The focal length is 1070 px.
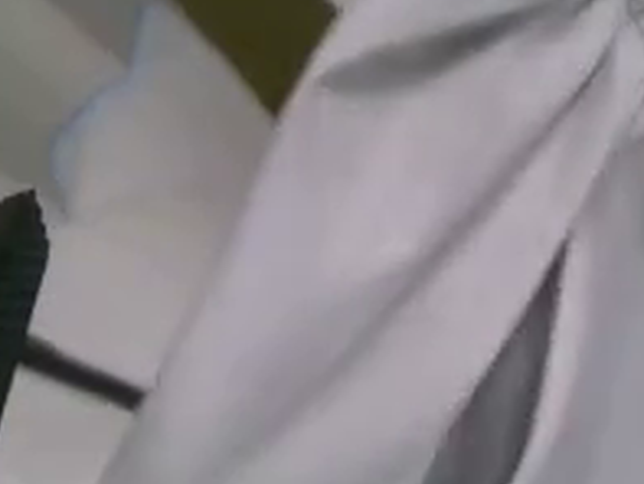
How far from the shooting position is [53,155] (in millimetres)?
1600

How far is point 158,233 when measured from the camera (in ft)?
4.908

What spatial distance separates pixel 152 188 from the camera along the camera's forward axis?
1528 mm

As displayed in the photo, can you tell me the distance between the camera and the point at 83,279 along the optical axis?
4.972 ft

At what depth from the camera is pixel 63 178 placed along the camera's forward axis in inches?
62.53

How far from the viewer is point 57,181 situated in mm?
1581
